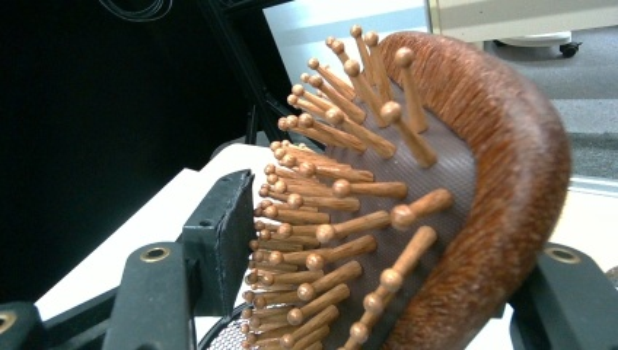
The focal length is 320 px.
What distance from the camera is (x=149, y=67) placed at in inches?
49.30

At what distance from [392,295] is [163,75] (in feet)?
4.745

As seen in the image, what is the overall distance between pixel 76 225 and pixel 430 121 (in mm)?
1390

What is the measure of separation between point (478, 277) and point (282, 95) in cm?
144.9

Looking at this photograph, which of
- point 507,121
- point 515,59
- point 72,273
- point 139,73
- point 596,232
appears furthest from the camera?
point 515,59

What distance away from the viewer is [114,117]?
3.889ft

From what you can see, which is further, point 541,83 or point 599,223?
point 541,83

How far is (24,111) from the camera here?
971mm

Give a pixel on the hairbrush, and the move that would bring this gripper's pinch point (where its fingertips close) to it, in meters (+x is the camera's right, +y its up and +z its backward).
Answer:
[437,190], offset (0.022, 0.003, 0.038)

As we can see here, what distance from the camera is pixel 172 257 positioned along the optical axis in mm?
77

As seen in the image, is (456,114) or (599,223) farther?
(599,223)

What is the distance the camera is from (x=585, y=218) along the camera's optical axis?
253 mm

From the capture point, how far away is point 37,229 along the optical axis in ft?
3.450

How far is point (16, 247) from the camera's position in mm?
1019

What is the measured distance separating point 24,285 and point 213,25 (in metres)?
1.135

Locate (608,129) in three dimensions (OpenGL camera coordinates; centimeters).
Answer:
(97.4, 14.8, -102.1)

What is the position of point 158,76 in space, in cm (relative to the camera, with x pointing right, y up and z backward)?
(-61.2, 40.0, -128.6)

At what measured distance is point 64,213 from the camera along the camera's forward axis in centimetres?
110.6
